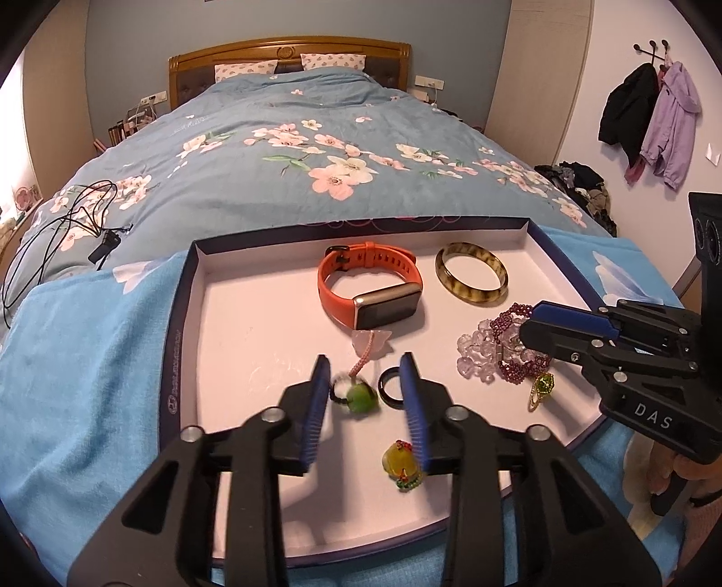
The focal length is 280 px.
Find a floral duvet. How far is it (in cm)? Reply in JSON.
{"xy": [317, 145], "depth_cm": 50.9}
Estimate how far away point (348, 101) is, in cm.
121.3
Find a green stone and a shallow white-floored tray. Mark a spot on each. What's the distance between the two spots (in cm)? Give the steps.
Green stone: pixel (362, 398), depth ≈ 13.0 cm
Shallow white-floored tray: pixel (266, 327), depth ≈ 15.9 cm
Gap in the image plane ≈ 6.5 cm
Depth gap = 15.9 - 13.0 = 2.9 cm
Distance = √(gap in the image plane² + depth gap²) = √(6.5² + 2.9²) = 7.1 cm
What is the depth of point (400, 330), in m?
0.168
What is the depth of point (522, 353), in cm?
15.4
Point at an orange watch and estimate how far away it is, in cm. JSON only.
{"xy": [374, 308], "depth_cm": 15.1}
